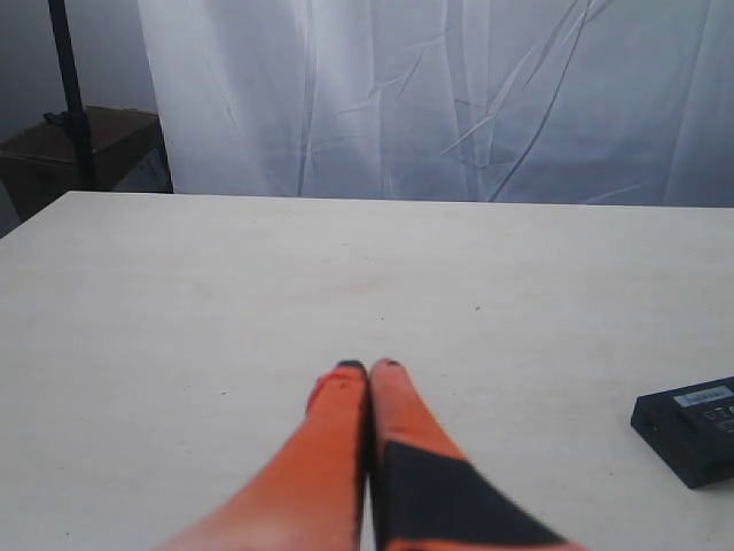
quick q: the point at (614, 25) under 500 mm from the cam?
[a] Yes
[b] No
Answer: b
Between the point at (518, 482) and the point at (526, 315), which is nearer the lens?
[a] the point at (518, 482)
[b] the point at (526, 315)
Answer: a
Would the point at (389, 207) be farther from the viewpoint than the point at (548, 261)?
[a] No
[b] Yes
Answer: b
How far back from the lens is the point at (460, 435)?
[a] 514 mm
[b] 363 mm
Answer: b
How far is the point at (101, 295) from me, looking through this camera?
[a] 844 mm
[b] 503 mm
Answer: b
